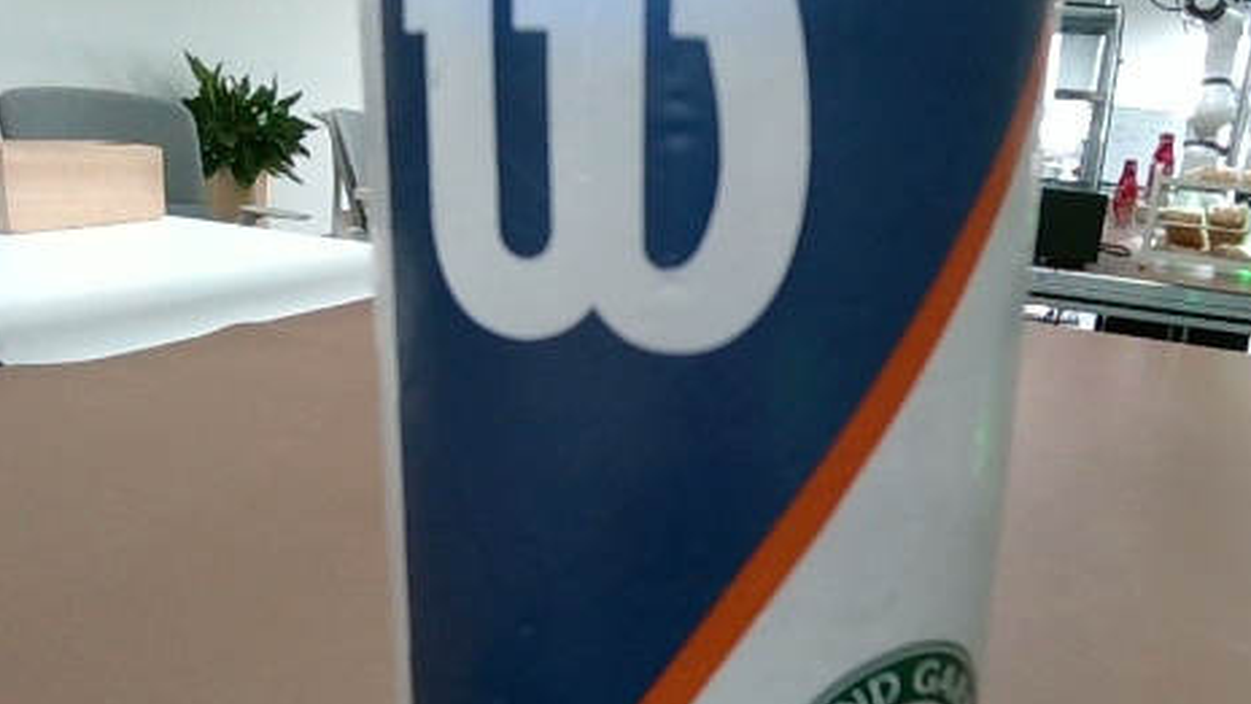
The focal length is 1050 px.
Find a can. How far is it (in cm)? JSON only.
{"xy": [707, 12], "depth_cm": 6.9}
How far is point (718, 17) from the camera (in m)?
0.069
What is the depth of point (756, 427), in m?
0.078
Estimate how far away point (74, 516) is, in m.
0.428
